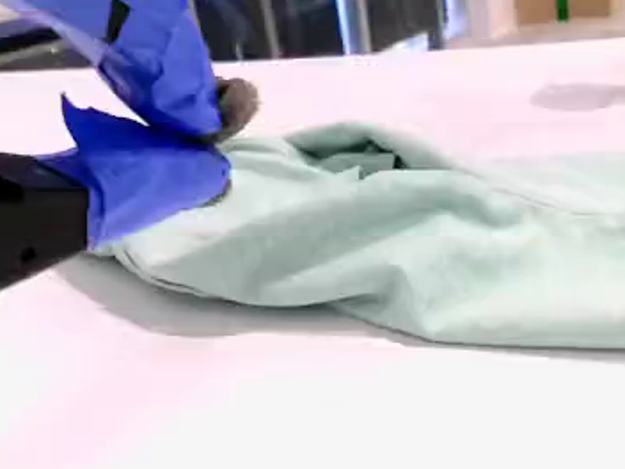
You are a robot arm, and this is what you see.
The camera's distance to the spot at pixel [592, 340] comes out to one hundred thirty-six millimetres.
In camera coordinates, the spot at pixel [361, 377] has a depth of one hundred thirty-nine millimetres.
The camera is separated from the spot at pixel [258, 301] by one hundred sixty-seven millimetres.
A straight line from the spot at pixel [235, 270] to the spot at pixel [526, 430] would be seventy-eight millimetres long.
The depth at the spot at pixel [526, 430] is one hundred twenty millimetres.
As far as I can tell, the spot at pixel [530, 455] is one hundred fifteen millimetres from the camera.
